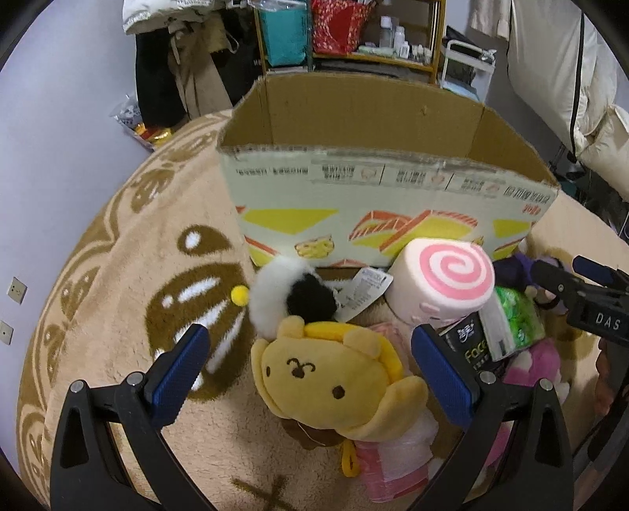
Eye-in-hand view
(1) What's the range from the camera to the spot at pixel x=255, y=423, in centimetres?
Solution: About 14.3 cm.
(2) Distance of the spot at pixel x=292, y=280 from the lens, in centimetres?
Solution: Somewhere near 16.0 cm.
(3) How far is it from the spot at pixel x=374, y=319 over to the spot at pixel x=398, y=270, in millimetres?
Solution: Just about 46 mm.
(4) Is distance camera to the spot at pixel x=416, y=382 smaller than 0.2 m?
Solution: yes
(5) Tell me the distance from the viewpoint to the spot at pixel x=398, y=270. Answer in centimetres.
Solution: It's about 15.8 cm away.
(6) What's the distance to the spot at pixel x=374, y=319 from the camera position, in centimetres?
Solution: Depth: 18.0 cm.
